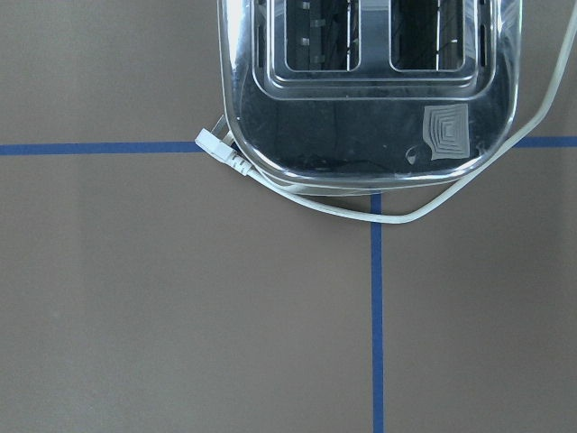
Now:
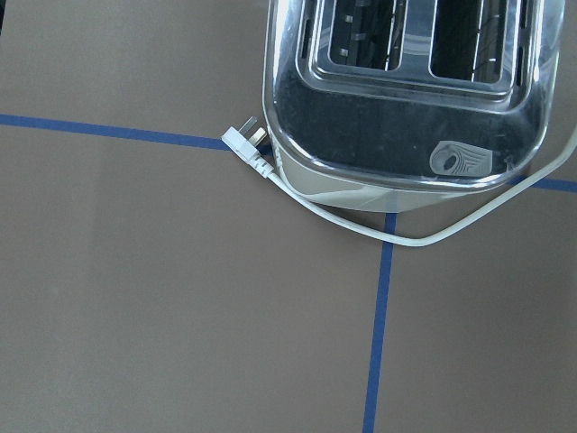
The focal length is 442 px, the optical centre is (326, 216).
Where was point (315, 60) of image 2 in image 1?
[273, 68]
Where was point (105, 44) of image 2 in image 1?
[61, 58]
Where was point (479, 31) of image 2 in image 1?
[438, 8]
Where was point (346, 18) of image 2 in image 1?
[303, 5]
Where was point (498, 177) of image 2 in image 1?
[473, 162]
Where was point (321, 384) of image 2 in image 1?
[328, 368]
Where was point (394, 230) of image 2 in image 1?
[380, 210]
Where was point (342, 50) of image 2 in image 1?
[303, 40]
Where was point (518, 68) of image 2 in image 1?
[481, 48]
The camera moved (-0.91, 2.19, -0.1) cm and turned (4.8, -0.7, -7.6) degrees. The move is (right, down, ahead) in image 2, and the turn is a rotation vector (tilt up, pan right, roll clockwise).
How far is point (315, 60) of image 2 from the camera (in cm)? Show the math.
Match in image 1: (273, 68)
Lens distortion: small
Without the rotation = (273, 68) rotated by (-4.8, 0.7, 7.6) degrees = (297, 103)
Parallax in y = 103 - 60 = 43 px
Pixels from centre = 103 - 216 = -113 px
Depth = (focal length * move down - pixels from centre * move ahead) / parallax = (442 * 2.19 - (-113) * (-0.1)) / 43 = (967.98 - 11.3) / 43 = 956.68 / 43 = 22.2 cm
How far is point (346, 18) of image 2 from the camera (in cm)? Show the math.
Match in image 1: (303, 5)
Lens distortion: small
Without the rotation = (303, 5) rotated by (-4.8, 0.7, 7.6) degrees = (334, 48)
Parallax in y = 48 - 18 = 30 px
Pixels from centre = 48 - 216 = -168 px
Depth = (focal length * move down - pixels from centre * move ahead) / parallax = (442 * 2.19 - (-168) * (-0.1)) / 30 = (967.98 - 16.8) / 30 = 951.18 / 30 = 31.7 cm
